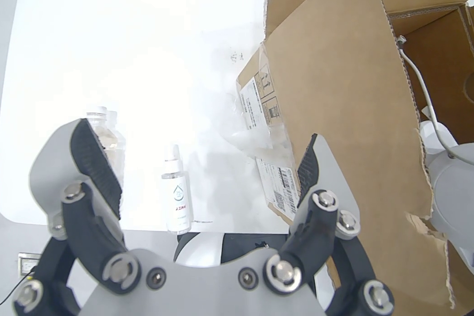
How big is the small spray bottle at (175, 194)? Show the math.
Actual size ≈ 14.0 cm
Edge pixels: (170, 145), (179, 234)
Size in the image = √((179 - 170)² + (234 - 145)²) = 89 px
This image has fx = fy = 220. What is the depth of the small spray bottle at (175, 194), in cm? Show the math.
Distance from the camera = focal length × actual size / size in the image = 220 × 14.0 / 89 = 34.6 cm
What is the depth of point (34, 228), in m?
0.880
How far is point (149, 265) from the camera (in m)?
0.061
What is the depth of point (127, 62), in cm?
38.3
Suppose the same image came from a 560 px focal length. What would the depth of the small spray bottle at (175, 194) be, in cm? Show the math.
Distance from the camera = focal length × actual size / size in the image = 560 × 14.0 / 89 = 88.1 cm
